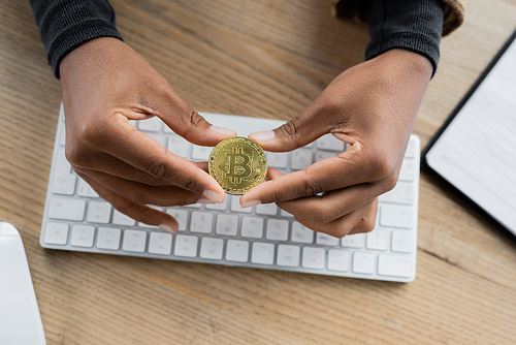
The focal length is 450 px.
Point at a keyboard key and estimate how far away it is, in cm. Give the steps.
Location: (66, 209)
Edges: (49, 207), (84, 211)
Size in pixels = √((84 - 49)² + (211 - 207)²) = 35 px
Physical size ≈ 2.7 cm
Distance = focal length × physical size / size in pixels = 450 × 2.7 / 35 = 34.7 cm
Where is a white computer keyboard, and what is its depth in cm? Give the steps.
Location: (235, 222)
Edges: (46, 204), (415, 228)
Size in pixels = √((415 - 46)² + (228 - 204)²) = 370 px
Physical size ≈ 28.4 cm
Distance = focal length × physical size / size in pixels = 450 × 28.4 / 370 = 34.5 cm
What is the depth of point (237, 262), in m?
0.34
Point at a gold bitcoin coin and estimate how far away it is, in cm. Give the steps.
Location: (237, 164)
Edges: (210, 155), (265, 174)
Size in pixels = √((265 - 210)² + (174 - 155)²) = 58 px
Physical size ≈ 4.0 cm
Distance = focal length × physical size / size in pixels = 450 × 4.0 / 58 = 31.0 cm
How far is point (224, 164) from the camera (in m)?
0.30
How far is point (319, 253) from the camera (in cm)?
34.9
